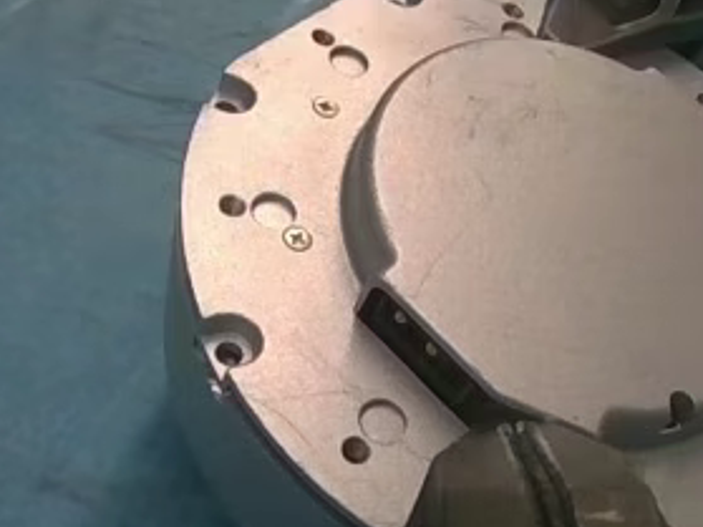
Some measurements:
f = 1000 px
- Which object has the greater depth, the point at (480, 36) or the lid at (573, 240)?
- the point at (480, 36)
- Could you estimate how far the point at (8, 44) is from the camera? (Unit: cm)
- 24.9 cm
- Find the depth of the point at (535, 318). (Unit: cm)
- 10.5 cm
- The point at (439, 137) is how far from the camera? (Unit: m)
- 0.119 m
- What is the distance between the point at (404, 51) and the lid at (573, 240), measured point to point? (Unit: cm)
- 4.1 cm
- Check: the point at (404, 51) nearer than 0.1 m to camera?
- no
